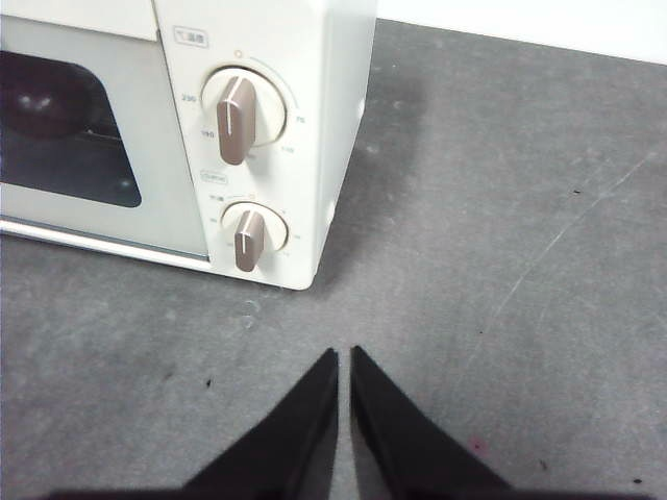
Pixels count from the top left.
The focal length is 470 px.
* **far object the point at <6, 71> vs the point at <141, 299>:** point at <141, 299>
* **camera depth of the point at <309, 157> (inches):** 8.3
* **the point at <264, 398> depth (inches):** 10.8
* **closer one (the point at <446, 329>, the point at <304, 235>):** point at <304, 235>
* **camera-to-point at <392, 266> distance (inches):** 13.6
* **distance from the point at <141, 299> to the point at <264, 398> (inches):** 4.3
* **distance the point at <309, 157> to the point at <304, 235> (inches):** 2.1
